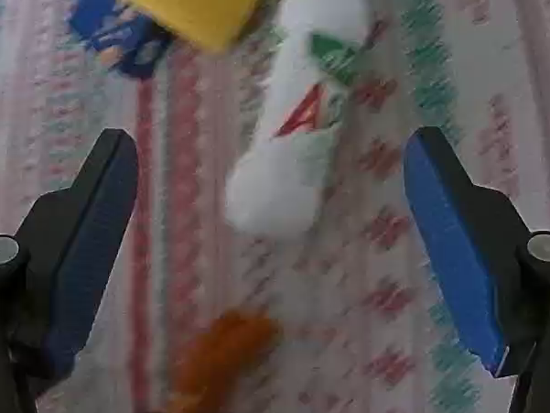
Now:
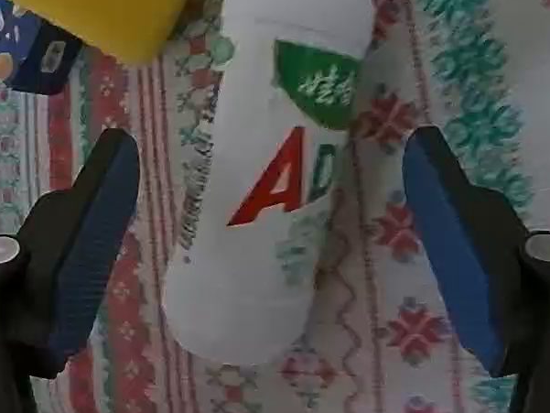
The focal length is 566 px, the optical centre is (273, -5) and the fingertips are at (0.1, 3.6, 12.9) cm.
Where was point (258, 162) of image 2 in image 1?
[292, 106]
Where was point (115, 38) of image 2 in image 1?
[205, 35]
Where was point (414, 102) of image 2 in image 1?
[390, 81]
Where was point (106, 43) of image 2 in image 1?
[198, 38]
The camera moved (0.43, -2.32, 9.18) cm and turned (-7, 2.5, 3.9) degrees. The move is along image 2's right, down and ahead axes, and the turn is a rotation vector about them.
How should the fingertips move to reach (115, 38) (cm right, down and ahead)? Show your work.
Match in image 1: (205, 35)
Lens distortion: small
Corrected for the turn = (205, 35) rotated by (7, -2.5, -3.9) degrees = (180, -29)
Parallax in y = -29 - 38 = -67 px
Pixels from centre = -29 - (-5) = -24 px
Depth = (focal length · move down - pixels from centre · move ahead) / parallax = (566 · (-2.32) - (-24) · 9.18) / (-67) = (-1313.12 - (-220.32)) / (-67) = -1092.8 / (-67) = 16.3 cm
Right of the camera ≈ -4.7 cm
Down from the camera ≈ 1.3 cm
From the fingertips = (right, down, depth) - fingertips = (-4.7, 1.3, 16.3) - (0.1, 3.6, 12.9) = (-4.8, -2.3, 3.4) cm
Between the fingers? no
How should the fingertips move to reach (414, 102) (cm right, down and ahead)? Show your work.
Match in image 1: (390, 81)
Lens distortion: small
Corrected for the turn = (390, 81) rotated by (7, -2.5, -3.9) degrees = (367, 4)
Parallax in y = 4 - 102 = -98 px
Pixels from centre = 4 - (-5) = 9 px
Depth = (focal length · move down - pixels from centre · move ahead) / parallax = (566 · (-2.32) - 9 · 9.18) / (-98) = (-1313.12 - 82.62) / (-98) = -1395.74 / (-98) = 14.2 cm
Right of the camera = (x - centre x) · depth / focal length = (414 - 273) · 14.2 / 566 = 3.5 cm
Down from the camera = (y - centre y) · depth / focal length = (102 - (-5)) · 14.2 / 566 = 2.7 cm
From the fingertips = (right, down, depth) - fingertips = (3.5, 2.7, 14.2) - (0.1, 3.6, 12.9) = (3.4, -0.9, 1.3) cm
Between the fingers? maybe
